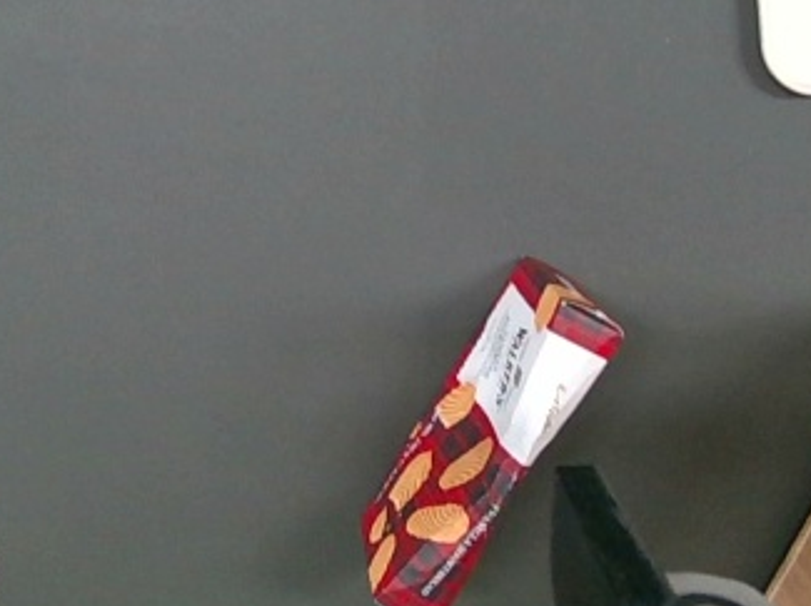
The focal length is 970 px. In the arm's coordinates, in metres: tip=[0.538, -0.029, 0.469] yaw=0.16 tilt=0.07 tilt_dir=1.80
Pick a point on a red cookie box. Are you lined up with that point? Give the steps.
Red cookie box: pixel (490, 442)
Where the gripper would land: (315, 177)
Error right in the image ~ 0.102 m
Error up in the image ~ -0.148 m
Image right, in the arm's axes = (cos(yaw), sin(yaw)) = (cos(0.16), sin(0.16)) = (0.987, 0.159)
Image up, in the arm's axes = (-sin(yaw), cos(yaw)) = (-0.159, 0.987)
Move = error right * image right + error up * image up = 0.102 * (0.987, 0.159) + (-0.148) * (-0.159, 0.987) = (0.124, -0.130) m
Goal = tip + move = (0.538, -0.029) + (0.124, -0.130) = (0.662, -0.159) m
Distance to move = sqrt(0.124**2 + (-0.130)**2) = 0.180 m
Lined up (within 0.02 m)? 0.180 >= 0.02, so no
